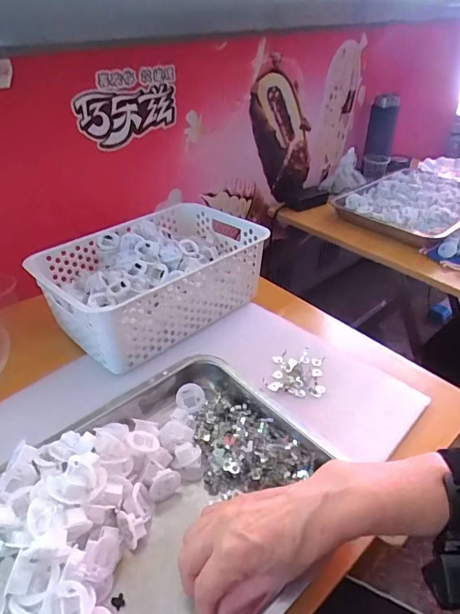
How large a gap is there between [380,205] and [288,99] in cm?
29.9

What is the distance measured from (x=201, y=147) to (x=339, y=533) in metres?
0.717

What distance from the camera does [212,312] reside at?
64.8 centimetres

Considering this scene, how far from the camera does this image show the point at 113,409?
49.2cm

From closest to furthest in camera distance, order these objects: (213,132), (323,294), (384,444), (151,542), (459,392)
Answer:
(151,542)
(384,444)
(459,392)
(213,132)
(323,294)

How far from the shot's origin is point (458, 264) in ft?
2.570

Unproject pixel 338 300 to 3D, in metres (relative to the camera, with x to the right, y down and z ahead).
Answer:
(0.371, -0.022, 1.447)

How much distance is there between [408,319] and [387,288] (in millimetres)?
144

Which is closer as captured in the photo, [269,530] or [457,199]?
[269,530]

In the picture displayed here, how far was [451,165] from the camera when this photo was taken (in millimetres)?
1094

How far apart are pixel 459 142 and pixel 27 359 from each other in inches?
52.61

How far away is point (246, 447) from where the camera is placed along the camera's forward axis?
45.8 centimetres

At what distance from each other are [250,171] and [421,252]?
40.1cm

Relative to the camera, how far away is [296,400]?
1.757ft

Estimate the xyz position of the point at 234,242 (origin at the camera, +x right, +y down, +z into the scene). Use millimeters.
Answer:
(7, -112, 736)

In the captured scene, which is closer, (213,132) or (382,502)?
(382,502)

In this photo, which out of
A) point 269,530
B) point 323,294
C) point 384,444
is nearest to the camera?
point 269,530

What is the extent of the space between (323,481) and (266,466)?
109mm

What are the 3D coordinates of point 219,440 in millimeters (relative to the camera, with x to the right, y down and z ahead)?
(-12, 149, 471)

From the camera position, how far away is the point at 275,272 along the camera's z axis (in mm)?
1365

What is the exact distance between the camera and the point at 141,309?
0.557m

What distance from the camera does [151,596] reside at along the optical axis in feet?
1.197

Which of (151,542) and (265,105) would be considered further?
(265,105)
